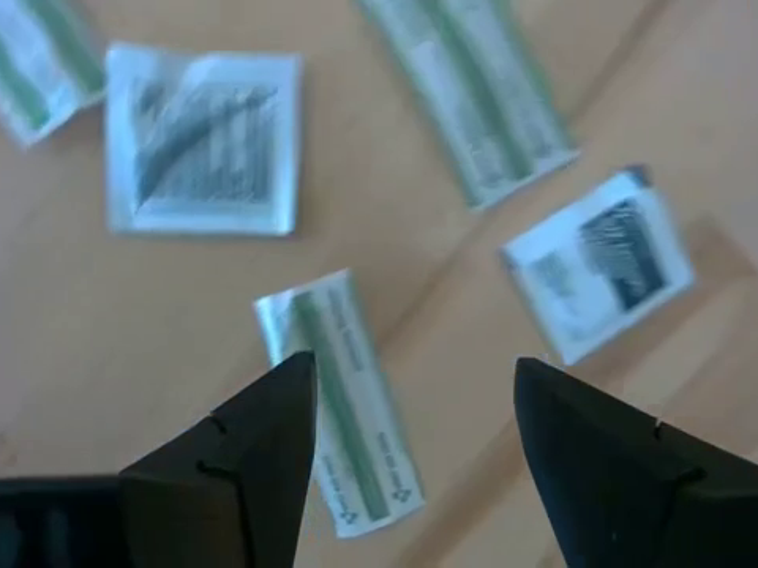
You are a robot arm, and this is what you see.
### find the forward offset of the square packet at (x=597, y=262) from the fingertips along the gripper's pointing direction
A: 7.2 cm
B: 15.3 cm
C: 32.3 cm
A: 7.2 cm

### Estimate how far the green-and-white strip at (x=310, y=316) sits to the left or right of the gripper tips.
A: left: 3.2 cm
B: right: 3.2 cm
A: left: 3.2 cm

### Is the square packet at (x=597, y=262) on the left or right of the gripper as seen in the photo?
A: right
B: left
A: right

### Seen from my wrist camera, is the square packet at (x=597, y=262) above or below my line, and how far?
Up: 0.4 cm

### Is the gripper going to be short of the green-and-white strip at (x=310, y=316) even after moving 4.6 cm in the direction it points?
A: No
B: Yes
B: Yes

